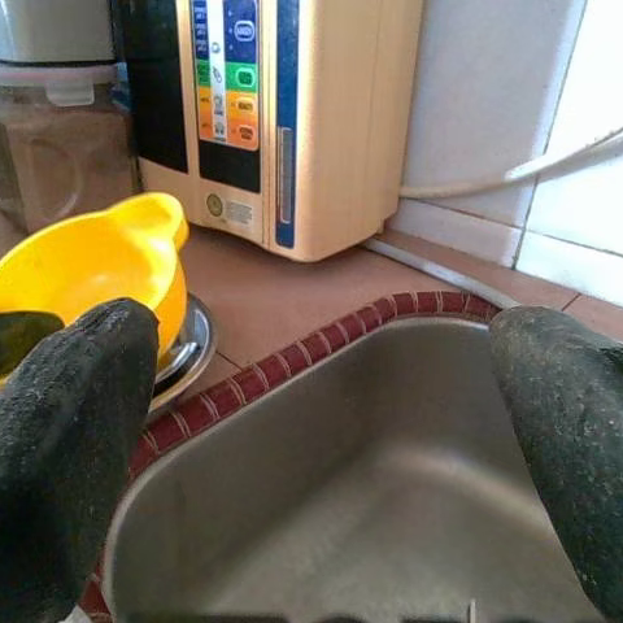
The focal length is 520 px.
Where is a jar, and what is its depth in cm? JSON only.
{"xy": [56, 133], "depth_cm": 42.5}
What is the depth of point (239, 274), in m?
0.416
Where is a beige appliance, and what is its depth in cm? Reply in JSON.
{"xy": [270, 104], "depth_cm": 35.4}
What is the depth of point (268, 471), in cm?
33.1
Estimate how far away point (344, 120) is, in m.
0.361
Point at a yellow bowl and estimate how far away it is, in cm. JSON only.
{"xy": [88, 260], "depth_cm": 30.3}
